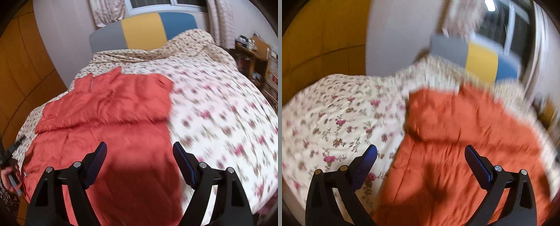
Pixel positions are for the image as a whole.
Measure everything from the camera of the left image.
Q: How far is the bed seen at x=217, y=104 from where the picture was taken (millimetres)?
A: 232 millimetres
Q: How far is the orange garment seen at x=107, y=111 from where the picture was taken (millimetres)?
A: 247 millimetres
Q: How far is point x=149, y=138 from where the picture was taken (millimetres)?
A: 183 millimetres
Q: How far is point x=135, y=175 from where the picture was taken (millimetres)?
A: 145 millimetres
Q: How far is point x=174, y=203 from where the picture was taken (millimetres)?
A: 109 millimetres
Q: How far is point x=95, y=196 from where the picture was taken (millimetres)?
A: 129 millimetres
